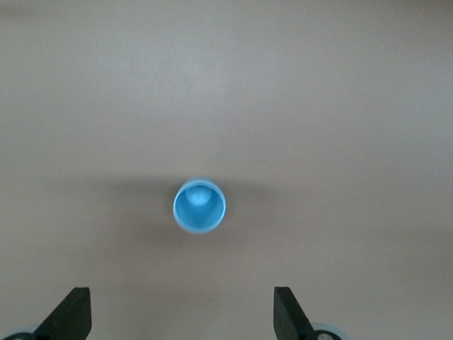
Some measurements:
The distance separating the blue cup from the fingertips is 39.8 cm.
